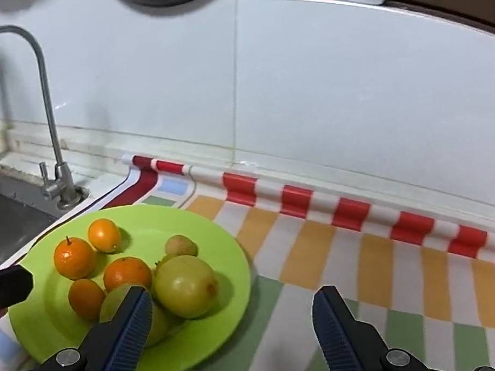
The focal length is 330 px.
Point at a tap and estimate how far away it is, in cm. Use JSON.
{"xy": [60, 188], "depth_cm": 41.4}
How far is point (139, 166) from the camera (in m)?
0.452
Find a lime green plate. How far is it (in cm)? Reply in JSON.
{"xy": [45, 324], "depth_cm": 22.7}
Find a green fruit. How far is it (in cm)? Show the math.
Location: (187, 285)
Edges: (173, 257), (199, 316)
Size in the image = √((199 − 173)² + (316 − 257)²) = 64 px
Physical size ≈ 4.8 cm
Depth = focal length × physical size / size in the image = 330 × 4.8 / 64 = 24.8 cm
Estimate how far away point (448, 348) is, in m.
0.221
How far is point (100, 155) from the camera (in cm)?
48.3
